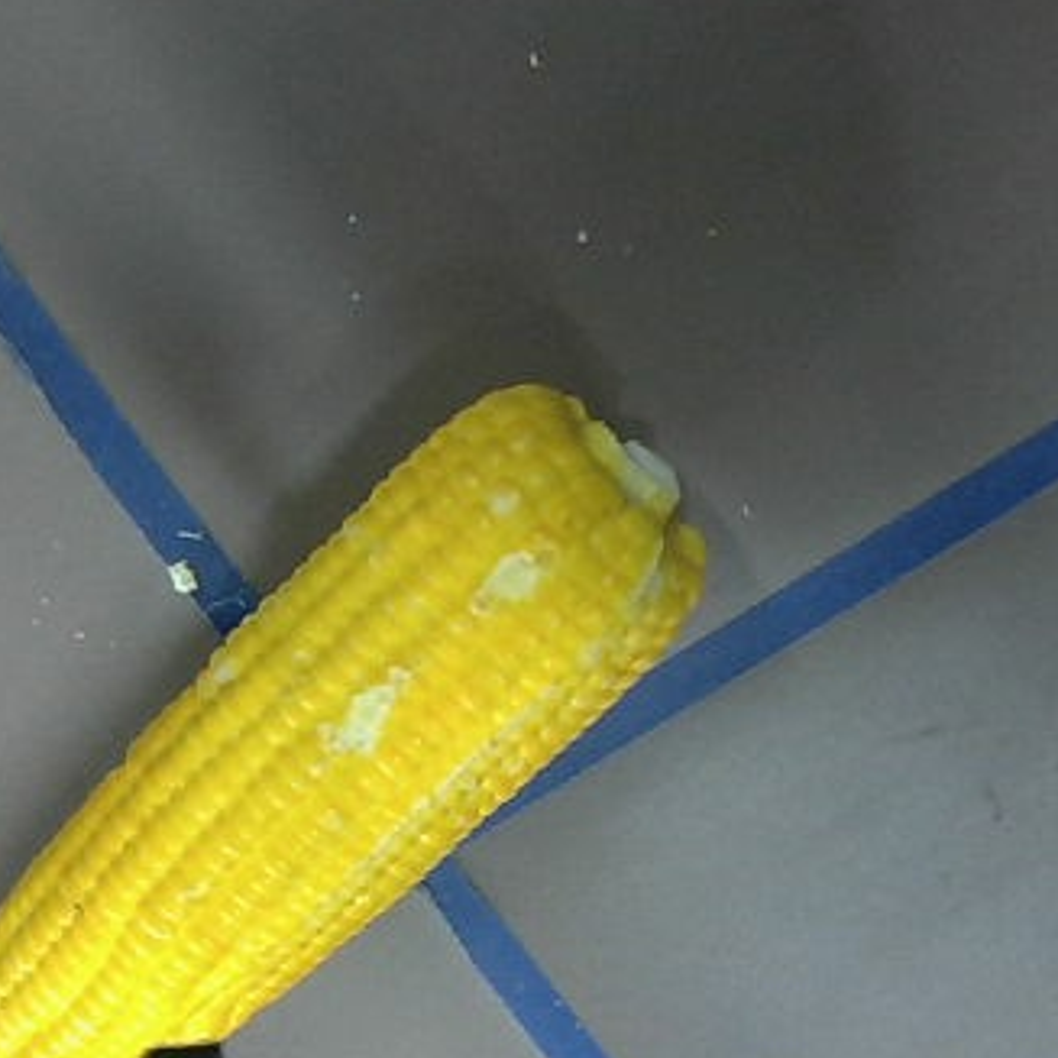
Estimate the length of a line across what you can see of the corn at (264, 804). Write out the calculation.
Real span ~ 4.6 cm
Edge pixels: (170, 710), (373, 914)
Apparent span = sqrt((373 - 170)**2 + (914 - 710)**2) = 288 px
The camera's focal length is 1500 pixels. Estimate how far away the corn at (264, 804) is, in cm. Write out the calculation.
Distance = focal length * real span / apparent span = 1500 * 4.6 / 288 = 24.0 cm
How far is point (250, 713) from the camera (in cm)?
23.2
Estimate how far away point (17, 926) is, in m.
0.25
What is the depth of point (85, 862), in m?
0.24
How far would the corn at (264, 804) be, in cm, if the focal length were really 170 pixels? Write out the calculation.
Distance = focal length * real span / apparent span = 170 * 4.6 / 288 = 2.7 cm
